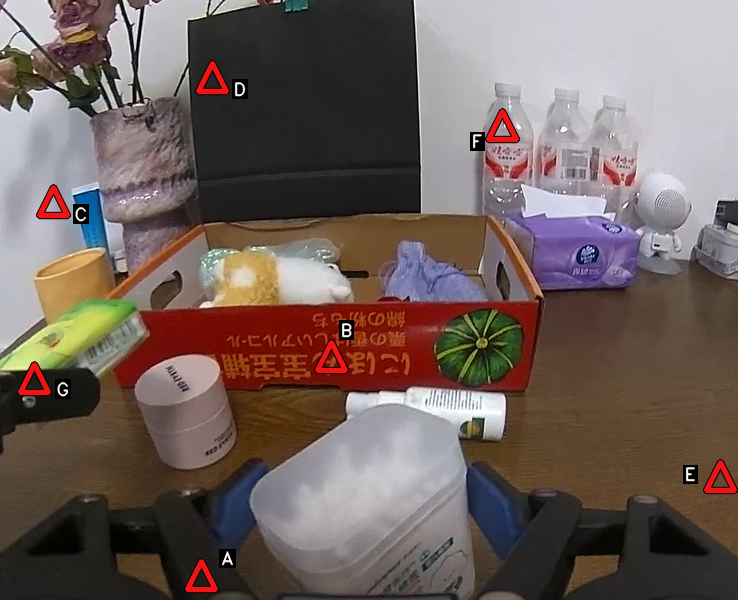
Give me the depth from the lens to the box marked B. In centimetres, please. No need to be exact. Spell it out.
Thirty-one centimetres.
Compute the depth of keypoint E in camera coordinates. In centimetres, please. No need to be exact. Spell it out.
Twenty-one centimetres.
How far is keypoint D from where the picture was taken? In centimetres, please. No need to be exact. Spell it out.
Forty-five centimetres.
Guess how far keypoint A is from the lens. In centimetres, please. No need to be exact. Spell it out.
Six centimetres.
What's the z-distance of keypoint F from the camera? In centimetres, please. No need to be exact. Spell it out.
Fifty-two centimetres.
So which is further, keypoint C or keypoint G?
Keypoint C.
